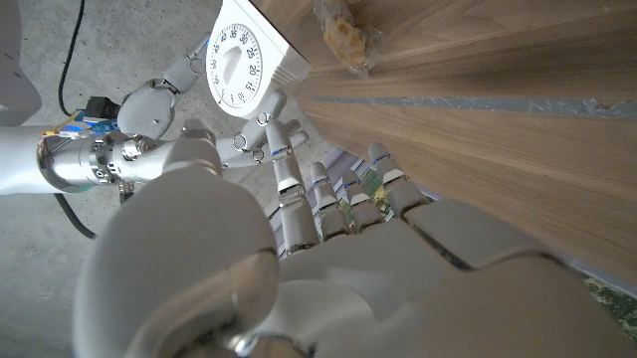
Prompt: Next: depth of the spot at (x=380, y=96) minus depth of the spot at (x=440, y=112). Measure in millimeters.
Response: Approx. 98 millimeters.

Prompt: What's the depth to the spot at (x=48, y=89), in millimeters?
Response: Approx. 759 millimeters.

Prompt: How far away from the viewer does the spot at (x=457, y=37) sit, in millimeters?
Response: Approx. 241 millimeters.

Prompt: Checking: how far is the spot at (x=380, y=96) from the spot at (x=457, y=37), in millimeters?
Response: Approx. 204 millimeters.

Prompt: Tell me the depth offset from the spot at (x=108, y=162) to the spot at (x=359, y=21). Measure in millimeters.
Response: Approx. 79 millimeters.

